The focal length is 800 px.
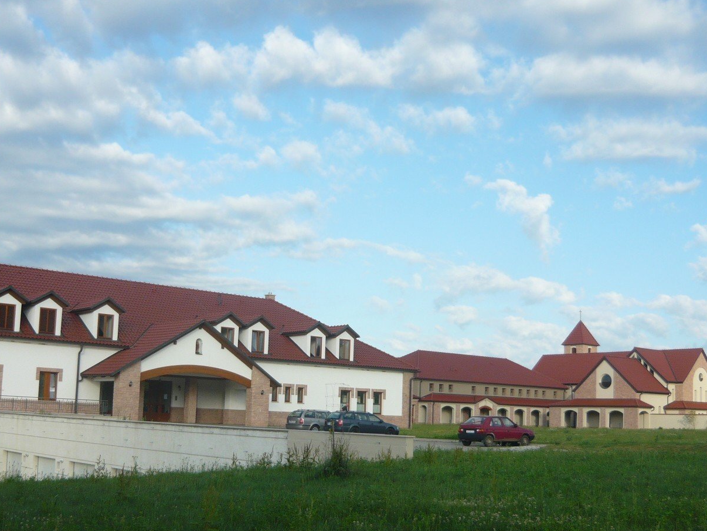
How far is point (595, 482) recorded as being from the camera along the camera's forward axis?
54.2 ft

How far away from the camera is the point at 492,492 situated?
14754mm

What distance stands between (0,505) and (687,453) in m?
20.5

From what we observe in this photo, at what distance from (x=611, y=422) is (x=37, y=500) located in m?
72.3

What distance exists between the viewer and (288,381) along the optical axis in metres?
51.4

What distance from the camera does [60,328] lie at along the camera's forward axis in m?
43.6

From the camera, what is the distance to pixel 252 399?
45475mm

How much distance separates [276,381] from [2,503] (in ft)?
109

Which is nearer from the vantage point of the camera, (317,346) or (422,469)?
(422,469)

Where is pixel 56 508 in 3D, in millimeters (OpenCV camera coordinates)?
(-4884, 4002, 12808)

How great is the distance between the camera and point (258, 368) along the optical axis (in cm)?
4590

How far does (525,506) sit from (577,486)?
3093mm

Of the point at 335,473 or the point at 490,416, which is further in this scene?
the point at 490,416

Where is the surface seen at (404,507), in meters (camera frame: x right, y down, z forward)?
(0.84, 3.97, 12.94)

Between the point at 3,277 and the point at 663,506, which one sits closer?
the point at 663,506

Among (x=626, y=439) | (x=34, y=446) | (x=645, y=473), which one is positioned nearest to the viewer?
(x=645, y=473)

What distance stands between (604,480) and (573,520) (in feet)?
18.4

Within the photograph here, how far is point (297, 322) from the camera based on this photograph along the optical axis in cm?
5551

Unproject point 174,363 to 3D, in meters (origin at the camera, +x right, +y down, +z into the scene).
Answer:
(-9.68, 5.31, 42.70)

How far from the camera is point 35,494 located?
51.1 feet

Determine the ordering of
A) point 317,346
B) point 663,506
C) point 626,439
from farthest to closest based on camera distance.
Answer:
1. point 317,346
2. point 626,439
3. point 663,506

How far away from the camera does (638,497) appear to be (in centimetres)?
1416

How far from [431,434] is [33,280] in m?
24.9
